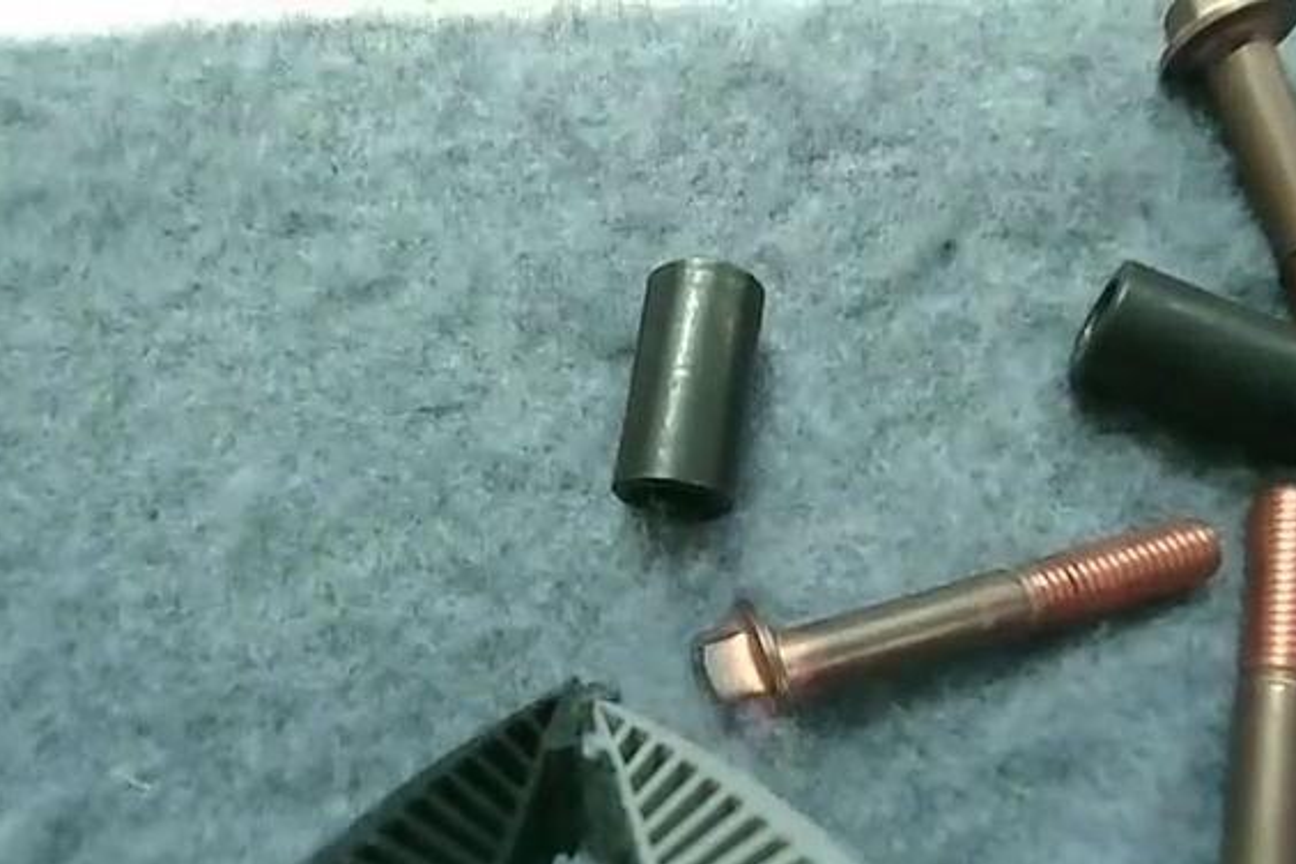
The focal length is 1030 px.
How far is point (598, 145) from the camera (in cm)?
17.1
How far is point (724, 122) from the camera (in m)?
0.170
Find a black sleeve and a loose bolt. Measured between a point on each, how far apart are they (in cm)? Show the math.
Black sleeve: pixel (690, 382), depth ≈ 14.5 cm
Loose bolt: pixel (954, 616), depth ≈ 14.0 cm
Offset in the image plane ≈ 4.8 cm
Depth offset = 14.5 - 14.0 = 0.5 cm
Total distance = sqrt(offset in the image plane^2 + depth offset^2) = sqrt(4.8^2 + 0.5^2) = 4.8 cm
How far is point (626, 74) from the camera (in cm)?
17.4
